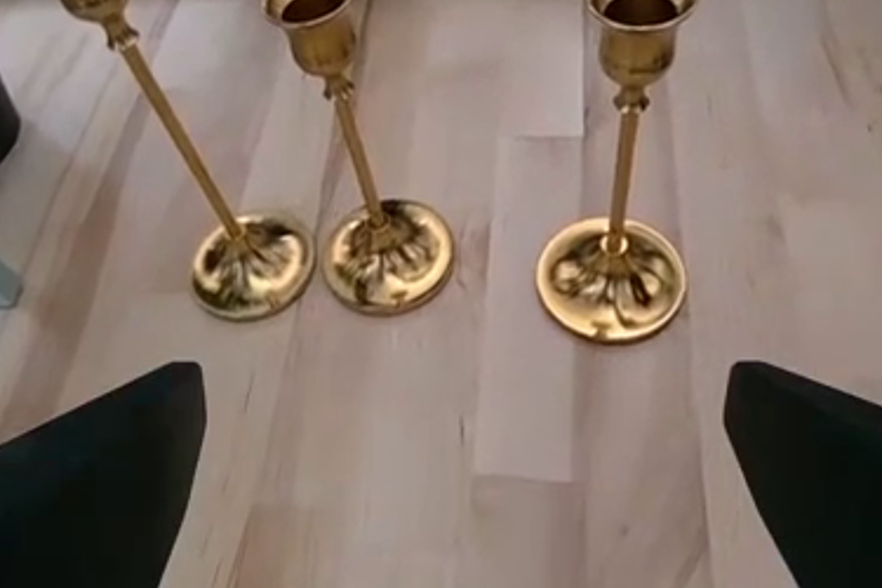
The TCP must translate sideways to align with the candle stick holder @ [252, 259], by 87 millimeters to the left.
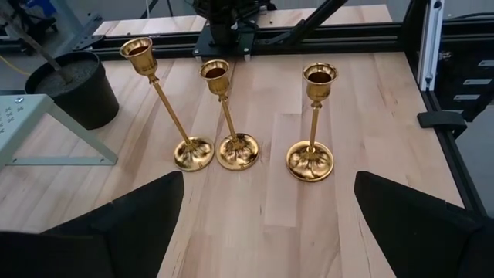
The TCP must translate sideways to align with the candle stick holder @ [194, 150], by 95 millimeters to the left.
